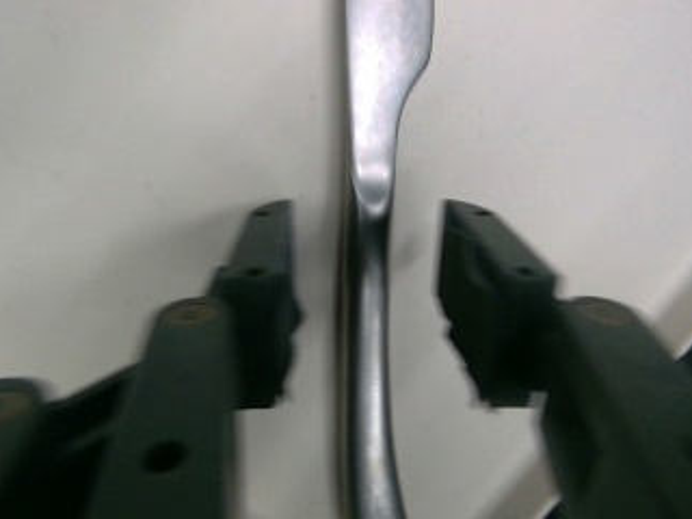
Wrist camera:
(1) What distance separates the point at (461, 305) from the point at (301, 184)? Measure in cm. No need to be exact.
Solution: 4 centimetres
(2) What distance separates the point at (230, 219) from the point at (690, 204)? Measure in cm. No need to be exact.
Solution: 15 centimetres
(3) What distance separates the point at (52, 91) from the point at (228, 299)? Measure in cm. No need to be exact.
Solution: 5 centimetres
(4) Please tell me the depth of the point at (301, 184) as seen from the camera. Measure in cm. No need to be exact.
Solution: 10 centimetres
